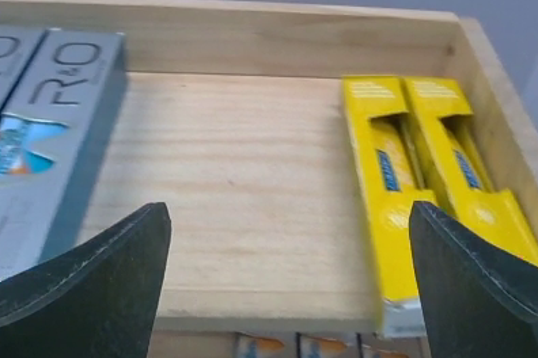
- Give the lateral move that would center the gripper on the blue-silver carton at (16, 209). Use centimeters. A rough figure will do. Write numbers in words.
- left: twelve centimetres
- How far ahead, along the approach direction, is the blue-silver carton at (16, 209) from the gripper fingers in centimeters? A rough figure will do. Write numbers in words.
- five centimetres
